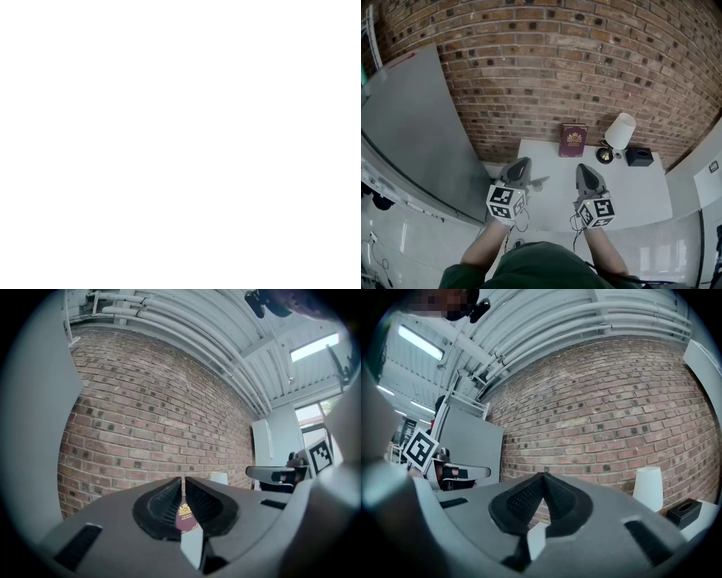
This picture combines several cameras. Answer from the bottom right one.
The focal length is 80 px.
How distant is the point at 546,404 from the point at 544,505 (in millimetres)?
766

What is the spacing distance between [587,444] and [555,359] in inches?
40.44

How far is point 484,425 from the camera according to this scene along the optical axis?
0.610 meters

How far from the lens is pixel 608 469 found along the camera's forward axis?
365 mm

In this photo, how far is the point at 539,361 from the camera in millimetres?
1004

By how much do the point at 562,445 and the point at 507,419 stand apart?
691 mm

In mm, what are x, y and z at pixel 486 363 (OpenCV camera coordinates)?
(-864, -1036, 980)

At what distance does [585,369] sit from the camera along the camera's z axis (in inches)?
23.85

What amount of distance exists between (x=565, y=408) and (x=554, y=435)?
0.689 ft

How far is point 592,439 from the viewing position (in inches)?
17.96

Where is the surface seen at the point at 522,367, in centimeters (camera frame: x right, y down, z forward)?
(-32.1, -104.0, 119.6)

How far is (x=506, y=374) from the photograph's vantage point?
1.436 m

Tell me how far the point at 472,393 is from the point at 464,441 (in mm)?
1875

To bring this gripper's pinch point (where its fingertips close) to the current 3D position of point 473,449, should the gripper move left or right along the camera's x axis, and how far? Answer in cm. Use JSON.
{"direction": "left", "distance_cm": 47.8}

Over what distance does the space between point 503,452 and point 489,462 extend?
0.215 m

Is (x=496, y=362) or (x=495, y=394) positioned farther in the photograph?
(x=495, y=394)

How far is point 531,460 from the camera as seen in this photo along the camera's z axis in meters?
0.616

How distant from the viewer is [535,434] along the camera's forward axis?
66.8 centimetres

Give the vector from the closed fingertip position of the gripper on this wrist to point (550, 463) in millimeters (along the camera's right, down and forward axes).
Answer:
(61, 167, 431)

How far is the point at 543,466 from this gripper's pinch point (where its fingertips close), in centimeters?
48.9

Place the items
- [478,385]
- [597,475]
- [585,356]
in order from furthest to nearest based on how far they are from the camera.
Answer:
[478,385] > [585,356] > [597,475]

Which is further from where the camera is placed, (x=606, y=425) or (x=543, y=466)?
(x=543, y=466)

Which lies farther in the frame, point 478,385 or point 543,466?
point 478,385

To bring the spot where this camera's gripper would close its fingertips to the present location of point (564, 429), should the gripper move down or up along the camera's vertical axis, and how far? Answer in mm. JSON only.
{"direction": "up", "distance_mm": 60}

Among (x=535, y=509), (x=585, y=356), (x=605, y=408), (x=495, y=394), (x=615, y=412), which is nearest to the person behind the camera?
(x=535, y=509)

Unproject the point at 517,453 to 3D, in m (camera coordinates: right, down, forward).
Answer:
(-0.211, 0.200, 0.703)

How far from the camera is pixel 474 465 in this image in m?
0.483
